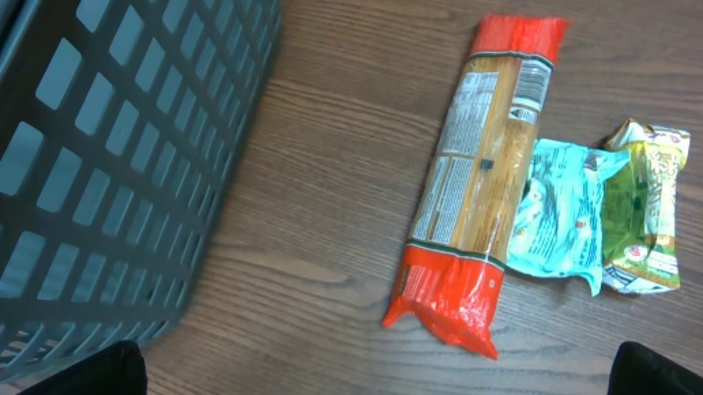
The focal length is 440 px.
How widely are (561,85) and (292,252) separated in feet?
0.961

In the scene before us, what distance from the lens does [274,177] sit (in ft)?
1.330

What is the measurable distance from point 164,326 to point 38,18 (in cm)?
23.0

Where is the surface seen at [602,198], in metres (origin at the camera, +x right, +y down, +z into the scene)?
(0.195, 0.001, 0.334)

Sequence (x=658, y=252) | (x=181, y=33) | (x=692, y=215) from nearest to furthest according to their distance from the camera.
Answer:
(x=181, y=33)
(x=658, y=252)
(x=692, y=215)

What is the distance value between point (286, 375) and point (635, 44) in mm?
440

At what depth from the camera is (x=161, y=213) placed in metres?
0.272

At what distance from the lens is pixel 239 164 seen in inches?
16.27

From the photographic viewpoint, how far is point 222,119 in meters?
0.327

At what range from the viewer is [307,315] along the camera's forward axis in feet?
1.192

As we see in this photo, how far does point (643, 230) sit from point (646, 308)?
73 millimetres

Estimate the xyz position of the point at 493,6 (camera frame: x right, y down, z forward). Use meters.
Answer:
(0.144, -0.193, 0.445)

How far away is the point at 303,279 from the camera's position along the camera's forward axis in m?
0.373

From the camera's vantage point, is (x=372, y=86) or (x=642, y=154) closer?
(x=642, y=154)

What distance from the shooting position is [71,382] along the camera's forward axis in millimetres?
76

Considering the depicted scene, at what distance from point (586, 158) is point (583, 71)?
119 millimetres

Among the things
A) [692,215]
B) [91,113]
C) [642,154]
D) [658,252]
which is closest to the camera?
[91,113]

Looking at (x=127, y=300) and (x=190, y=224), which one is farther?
(x=190, y=224)

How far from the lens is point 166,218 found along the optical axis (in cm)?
28.1

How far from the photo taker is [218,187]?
1.159ft

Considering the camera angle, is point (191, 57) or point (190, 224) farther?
point (190, 224)

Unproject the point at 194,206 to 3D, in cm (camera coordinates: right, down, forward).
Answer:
(-11.0, 0.6, 31.5)

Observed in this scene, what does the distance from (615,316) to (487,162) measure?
0.160 meters
